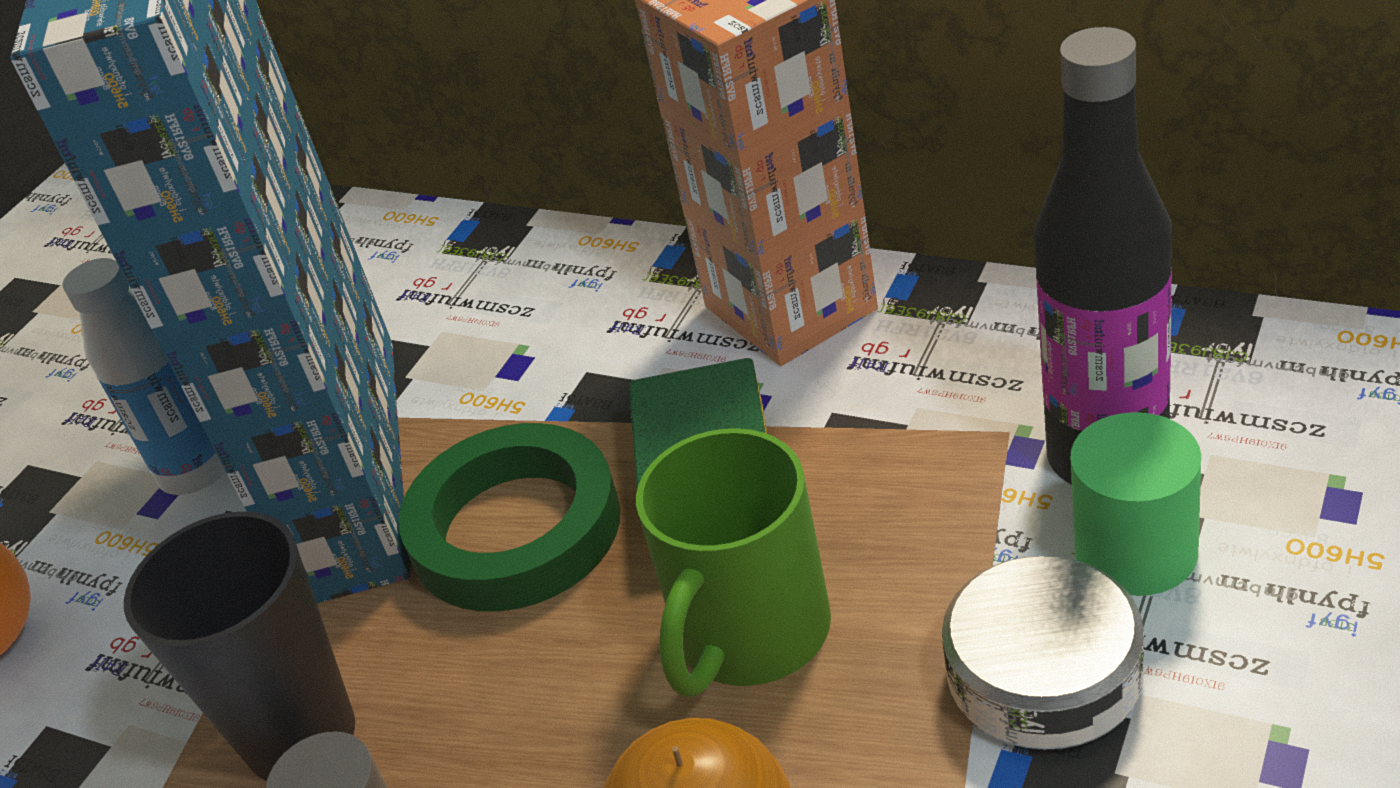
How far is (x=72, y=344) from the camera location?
3.459ft

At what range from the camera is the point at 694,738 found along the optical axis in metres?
0.64

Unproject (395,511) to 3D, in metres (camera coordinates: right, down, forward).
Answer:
(-0.158, 0.061, 0.846)

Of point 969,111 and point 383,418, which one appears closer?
point 383,418

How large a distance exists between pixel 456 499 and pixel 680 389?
13.3cm

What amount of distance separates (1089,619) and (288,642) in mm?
342

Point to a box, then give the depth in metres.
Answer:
(233, 260), 0.699 metres

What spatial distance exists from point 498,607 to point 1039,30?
496mm

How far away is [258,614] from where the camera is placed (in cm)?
67.6

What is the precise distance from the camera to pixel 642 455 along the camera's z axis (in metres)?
0.82

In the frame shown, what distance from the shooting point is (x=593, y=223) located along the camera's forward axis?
104.9 centimetres

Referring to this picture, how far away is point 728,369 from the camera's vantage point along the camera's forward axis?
0.86m

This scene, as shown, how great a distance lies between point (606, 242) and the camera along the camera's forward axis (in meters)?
1.03

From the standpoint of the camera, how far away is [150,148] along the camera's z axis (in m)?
0.66

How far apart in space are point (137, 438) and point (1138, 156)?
1.805 ft

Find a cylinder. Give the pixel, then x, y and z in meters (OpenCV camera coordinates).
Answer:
[1137,500], at (0.189, 0.046, 0.706)

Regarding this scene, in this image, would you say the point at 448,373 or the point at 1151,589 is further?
the point at 448,373

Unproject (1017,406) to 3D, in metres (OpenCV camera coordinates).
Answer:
(0.166, 0.007, 0.853)

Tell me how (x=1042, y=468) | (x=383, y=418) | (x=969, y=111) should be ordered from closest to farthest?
(x=1042, y=468)
(x=383, y=418)
(x=969, y=111)
